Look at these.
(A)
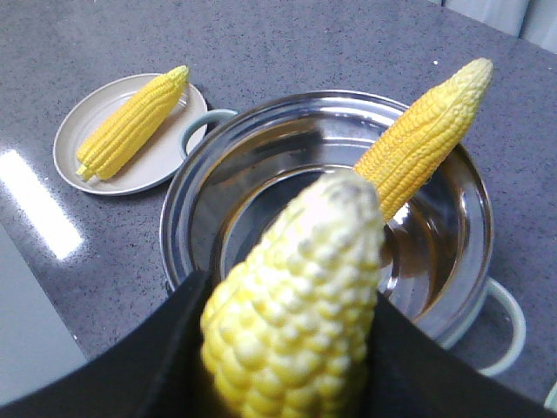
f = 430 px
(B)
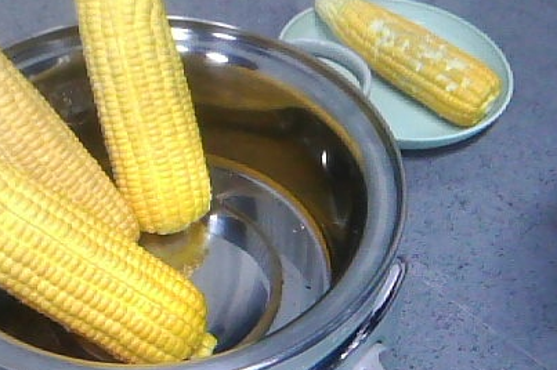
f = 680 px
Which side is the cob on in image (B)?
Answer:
right
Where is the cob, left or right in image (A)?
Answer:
left
